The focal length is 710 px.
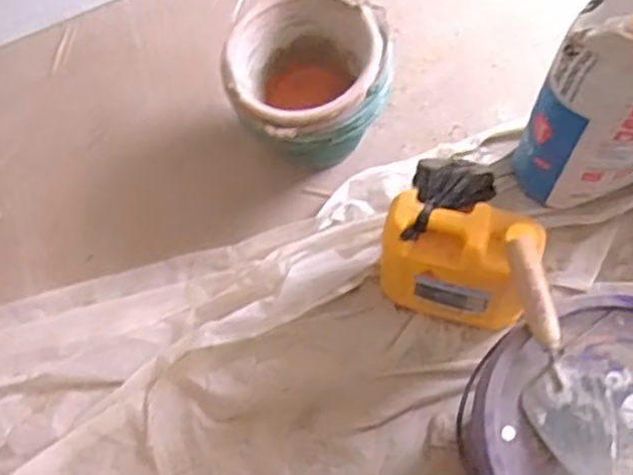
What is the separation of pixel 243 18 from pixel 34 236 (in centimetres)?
55.3

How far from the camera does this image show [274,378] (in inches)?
44.81

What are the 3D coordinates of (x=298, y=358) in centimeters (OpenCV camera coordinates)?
(-2.9, 19.4, 114.1)

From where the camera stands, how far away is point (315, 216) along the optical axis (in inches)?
48.32

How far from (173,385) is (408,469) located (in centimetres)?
39.2

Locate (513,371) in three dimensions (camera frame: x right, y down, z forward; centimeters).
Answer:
(22.2, 15.1, 80.2)

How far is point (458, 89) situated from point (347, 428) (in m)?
0.648

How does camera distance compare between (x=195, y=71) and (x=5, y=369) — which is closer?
(x=5, y=369)

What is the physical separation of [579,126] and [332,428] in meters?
0.584

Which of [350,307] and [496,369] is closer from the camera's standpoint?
[496,369]

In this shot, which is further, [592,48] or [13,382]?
[13,382]

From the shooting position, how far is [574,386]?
0.781 m

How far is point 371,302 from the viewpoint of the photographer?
118.1cm

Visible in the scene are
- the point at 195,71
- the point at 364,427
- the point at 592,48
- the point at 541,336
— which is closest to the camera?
the point at 541,336

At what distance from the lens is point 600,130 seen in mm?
977

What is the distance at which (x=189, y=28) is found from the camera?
1395 millimetres

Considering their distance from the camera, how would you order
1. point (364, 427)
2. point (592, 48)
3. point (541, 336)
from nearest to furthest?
point (541, 336) < point (592, 48) < point (364, 427)

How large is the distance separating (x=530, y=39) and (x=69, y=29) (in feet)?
2.971

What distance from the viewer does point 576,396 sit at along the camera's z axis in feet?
2.536

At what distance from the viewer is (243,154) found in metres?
1.316

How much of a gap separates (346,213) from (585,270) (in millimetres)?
406

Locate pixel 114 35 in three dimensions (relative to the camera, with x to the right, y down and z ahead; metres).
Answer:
(-0.402, -0.401, 1.412)

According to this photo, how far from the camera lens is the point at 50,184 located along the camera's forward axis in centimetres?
132.1
